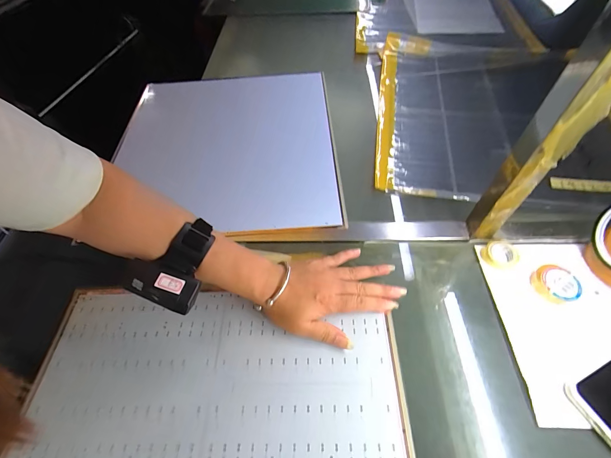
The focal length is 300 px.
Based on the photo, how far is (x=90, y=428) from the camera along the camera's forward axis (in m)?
0.316

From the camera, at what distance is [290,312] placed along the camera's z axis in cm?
34.0

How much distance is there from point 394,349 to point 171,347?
265 mm

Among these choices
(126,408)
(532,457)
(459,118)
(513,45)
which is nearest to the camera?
(532,457)

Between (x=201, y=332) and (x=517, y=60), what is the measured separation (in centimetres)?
85.9

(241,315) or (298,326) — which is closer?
(298,326)

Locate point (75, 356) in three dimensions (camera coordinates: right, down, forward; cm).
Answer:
(-27.7, 15.3, 36.0)

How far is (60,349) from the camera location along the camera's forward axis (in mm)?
366

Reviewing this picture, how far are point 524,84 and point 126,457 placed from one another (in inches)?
33.28

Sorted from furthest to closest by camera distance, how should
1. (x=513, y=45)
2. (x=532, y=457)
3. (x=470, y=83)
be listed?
(x=513, y=45), (x=470, y=83), (x=532, y=457)

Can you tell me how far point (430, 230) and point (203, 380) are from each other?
13.92 inches

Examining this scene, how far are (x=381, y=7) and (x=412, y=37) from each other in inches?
10.51

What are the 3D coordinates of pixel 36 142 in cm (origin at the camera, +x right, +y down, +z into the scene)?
(-21.6, -7.0, 24.1)

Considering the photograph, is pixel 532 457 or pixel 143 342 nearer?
pixel 532 457

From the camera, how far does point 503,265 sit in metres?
0.395

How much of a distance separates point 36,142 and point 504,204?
0.471 metres

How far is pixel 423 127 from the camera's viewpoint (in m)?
0.575

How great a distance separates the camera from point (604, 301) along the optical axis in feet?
1.202

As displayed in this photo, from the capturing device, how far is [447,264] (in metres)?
0.412

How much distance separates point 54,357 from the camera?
1.182 feet

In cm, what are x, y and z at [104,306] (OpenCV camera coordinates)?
(-26.5, 10.3, 39.5)

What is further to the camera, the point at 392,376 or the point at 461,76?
the point at 461,76

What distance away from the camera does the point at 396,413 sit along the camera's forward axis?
309 mm
